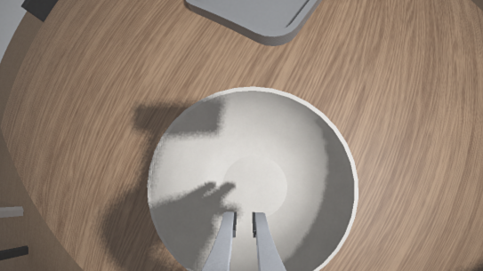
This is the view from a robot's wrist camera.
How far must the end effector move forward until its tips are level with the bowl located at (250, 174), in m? 0.08
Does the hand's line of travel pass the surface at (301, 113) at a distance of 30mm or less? Nope
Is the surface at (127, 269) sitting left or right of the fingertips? left
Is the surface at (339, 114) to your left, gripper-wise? Nope
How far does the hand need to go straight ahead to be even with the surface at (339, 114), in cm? 9
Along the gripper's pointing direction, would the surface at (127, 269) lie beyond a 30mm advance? Yep
